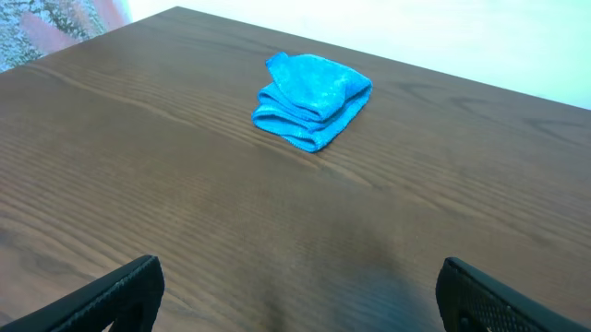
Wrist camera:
In camera coordinates, the spot at (199, 112) has a depth of 0.39m.
Measured point to point, the spot at (95, 183) and the spot at (131, 218) are 0.06m apart.
Measured point to point, the spot at (84, 266) and the spot at (199, 112) are 0.22m apart.
The distance separating the spot at (295, 101) and the spot at (403, 110) is roughly 0.18m.
In camera coordinates, the spot at (295, 101) has a depth of 0.36m.
Judging by eye, the spot at (131, 218) is 0.27m from the camera.
The spot at (403, 110) lies at roughly 0.44m from the camera.
The spot at (84, 266) lies at roughly 0.23m from the camera.
